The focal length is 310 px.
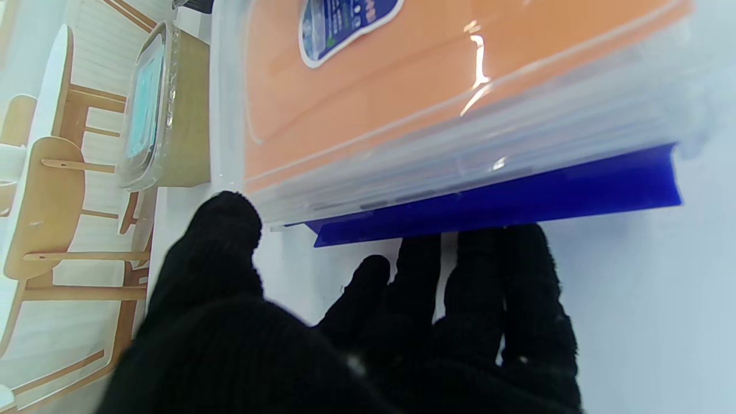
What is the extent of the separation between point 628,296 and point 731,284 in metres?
0.028

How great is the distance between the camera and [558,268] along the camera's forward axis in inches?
5.05

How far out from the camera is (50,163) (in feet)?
1.283

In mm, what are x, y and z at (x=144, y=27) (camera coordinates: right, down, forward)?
(-351, -275, 483)

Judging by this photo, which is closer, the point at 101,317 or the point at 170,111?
the point at 170,111

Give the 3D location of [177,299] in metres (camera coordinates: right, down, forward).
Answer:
(-0.039, 0.019, 0.064)

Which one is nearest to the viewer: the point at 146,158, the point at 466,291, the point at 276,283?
the point at 466,291

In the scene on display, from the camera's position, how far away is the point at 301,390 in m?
0.048

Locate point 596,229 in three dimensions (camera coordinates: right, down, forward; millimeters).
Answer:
(89, 10, 122)

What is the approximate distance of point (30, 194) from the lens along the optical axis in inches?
14.91

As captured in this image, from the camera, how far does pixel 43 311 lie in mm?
395

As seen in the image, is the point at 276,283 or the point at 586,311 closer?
the point at 586,311

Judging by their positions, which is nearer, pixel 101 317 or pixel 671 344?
pixel 671 344

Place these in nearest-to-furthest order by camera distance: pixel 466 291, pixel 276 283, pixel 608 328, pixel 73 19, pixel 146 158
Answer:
pixel 466 291 → pixel 608 328 → pixel 276 283 → pixel 146 158 → pixel 73 19

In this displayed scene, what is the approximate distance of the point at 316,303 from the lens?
0.218 meters

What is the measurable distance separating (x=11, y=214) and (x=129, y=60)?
258 mm

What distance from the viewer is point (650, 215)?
112 mm

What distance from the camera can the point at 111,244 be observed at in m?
0.447

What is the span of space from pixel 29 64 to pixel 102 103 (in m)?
0.080

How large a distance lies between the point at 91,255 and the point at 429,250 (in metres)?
0.512

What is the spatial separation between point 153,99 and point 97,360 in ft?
1.302

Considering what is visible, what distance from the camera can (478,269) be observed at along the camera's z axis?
0.337 feet

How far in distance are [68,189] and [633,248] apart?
0.576 metres
